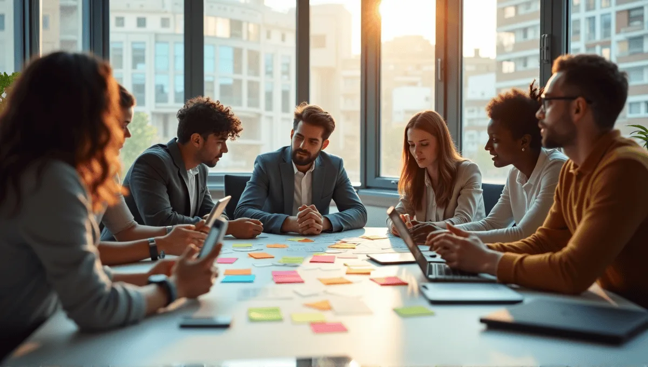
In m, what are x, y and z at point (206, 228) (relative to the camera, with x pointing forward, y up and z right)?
(2.22, -0.18, -0.47)

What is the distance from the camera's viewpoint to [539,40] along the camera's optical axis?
3.56 meters

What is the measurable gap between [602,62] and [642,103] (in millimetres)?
1882

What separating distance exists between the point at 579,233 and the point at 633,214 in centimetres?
14

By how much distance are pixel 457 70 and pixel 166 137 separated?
2.47m

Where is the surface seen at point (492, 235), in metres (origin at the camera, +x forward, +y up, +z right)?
(2.34, -0.22, 0.71)

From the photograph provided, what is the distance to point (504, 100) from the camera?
2584 millimetres

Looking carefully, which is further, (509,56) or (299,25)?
(299,25)

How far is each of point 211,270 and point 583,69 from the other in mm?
1213

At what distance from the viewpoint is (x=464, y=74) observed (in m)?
4.18

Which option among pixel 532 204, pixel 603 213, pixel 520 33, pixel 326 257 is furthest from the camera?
pixel 520 33

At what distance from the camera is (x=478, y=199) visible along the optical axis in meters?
3.00

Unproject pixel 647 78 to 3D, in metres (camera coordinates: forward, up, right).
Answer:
(3.17, 0.60, 1.84)

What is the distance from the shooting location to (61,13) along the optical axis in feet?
14.6

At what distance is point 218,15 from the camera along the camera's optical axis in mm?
4762

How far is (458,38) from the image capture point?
4.13m

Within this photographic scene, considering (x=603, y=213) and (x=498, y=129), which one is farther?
(x=498, y=129)

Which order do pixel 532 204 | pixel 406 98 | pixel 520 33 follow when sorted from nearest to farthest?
pixel 532 204, pixel 520 33, pixel 406 98

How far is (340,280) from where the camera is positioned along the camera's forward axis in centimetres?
170

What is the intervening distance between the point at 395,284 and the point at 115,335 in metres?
0.83

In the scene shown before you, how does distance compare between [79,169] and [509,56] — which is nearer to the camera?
[79,169]

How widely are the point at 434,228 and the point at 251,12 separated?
306 centimetres

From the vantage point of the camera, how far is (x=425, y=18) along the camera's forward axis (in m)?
4.42
